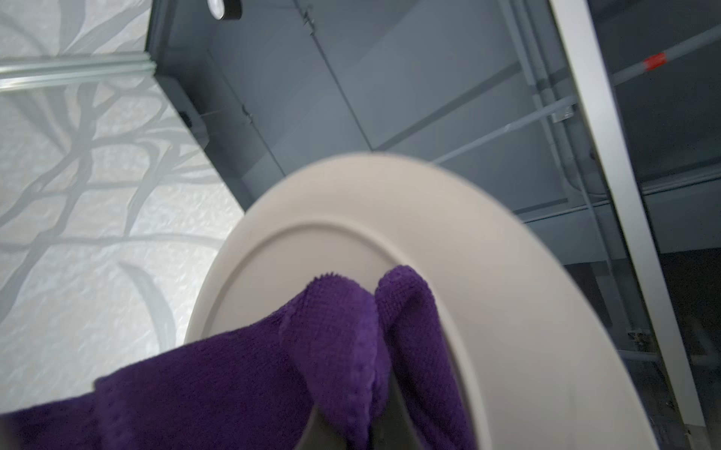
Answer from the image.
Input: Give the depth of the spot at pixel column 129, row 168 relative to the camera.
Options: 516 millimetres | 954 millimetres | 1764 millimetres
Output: 516 millimetres
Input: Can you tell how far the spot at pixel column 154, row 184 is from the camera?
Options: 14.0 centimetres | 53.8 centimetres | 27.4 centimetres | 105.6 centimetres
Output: 53.8 centimetres
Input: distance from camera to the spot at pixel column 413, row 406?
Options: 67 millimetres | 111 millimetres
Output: 67 millimetres
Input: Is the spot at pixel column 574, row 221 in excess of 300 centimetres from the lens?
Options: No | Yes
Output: No
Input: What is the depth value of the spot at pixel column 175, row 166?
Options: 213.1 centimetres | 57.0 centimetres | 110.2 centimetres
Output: 57.0 centimetres
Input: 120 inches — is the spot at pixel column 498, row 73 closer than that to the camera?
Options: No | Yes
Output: Yes
